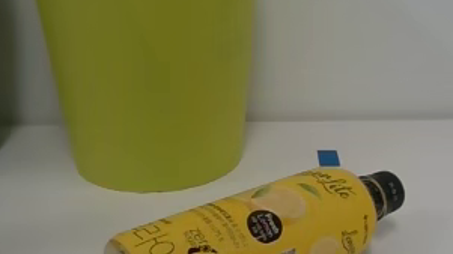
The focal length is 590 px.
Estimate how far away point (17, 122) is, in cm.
65.2
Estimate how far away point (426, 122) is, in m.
0.641
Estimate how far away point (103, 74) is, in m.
0.451
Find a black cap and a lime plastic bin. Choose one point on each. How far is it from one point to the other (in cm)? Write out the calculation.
Black cap: pixel (389, 193), depth ≈ 40.2 cm
Lime plastic bin: pixel (148, 35), depth ≈ 43.1 cm
Offset in the image plane ≈ 20.3 cm
Depth offset = 43.1 − 40.2 = 2.9 cm
Straight-line distance = √(offset in the image plane² + depth offset²) = √(20.3² + 2.9²) = 20.5 cm
